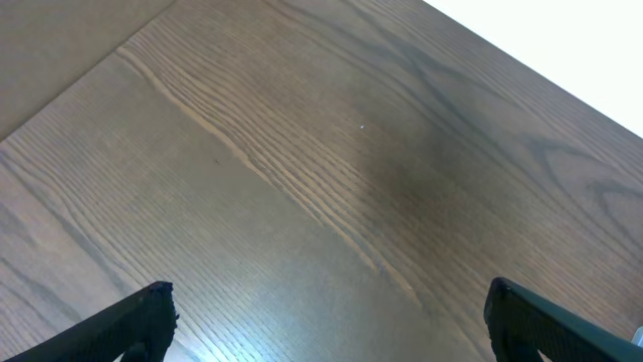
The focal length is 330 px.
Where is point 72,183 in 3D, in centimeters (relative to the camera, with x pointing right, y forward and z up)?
(-29.8, 38.4, -0.2)

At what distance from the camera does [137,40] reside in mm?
446

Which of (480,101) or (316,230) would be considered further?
(480,101)

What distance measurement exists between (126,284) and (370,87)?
0.376 metres

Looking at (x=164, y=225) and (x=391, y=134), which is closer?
(x=164, y=225)

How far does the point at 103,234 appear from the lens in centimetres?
36.8

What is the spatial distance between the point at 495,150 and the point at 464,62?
0.134m

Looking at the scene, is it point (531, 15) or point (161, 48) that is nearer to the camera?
point (531, 15)

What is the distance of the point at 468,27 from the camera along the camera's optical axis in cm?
47.2

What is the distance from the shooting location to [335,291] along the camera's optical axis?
14.15 inches

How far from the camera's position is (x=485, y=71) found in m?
0.453

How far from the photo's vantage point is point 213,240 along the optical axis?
37.1 cm

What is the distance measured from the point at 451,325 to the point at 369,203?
16.0 centimetres

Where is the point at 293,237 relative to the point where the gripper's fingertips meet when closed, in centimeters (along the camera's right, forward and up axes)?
(-3.3, 28.0, -3.0)

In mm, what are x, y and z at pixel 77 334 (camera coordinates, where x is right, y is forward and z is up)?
(-49, 64, -30)

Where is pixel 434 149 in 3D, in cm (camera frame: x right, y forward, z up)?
(14.1, 41.5, 4.1)

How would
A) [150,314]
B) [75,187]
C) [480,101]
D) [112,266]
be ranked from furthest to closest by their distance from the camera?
[480,101]
[75,187]
[112,266]
[150,314]

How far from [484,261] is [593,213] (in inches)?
6.17

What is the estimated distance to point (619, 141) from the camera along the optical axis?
0.428 meters

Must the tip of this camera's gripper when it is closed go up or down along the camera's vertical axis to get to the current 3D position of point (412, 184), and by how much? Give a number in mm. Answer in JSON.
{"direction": "up", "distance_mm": 30}

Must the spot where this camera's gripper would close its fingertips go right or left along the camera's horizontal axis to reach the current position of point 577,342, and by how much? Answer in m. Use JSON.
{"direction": "right", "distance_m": 0.050}

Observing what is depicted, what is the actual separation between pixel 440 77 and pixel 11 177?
0.552m

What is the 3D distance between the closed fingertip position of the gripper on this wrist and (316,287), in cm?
27.7

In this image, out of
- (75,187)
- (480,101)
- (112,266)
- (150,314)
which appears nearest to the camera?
(150,314)

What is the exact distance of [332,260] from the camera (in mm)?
369

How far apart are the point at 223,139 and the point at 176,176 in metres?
0.072

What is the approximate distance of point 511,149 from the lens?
1.375 feet
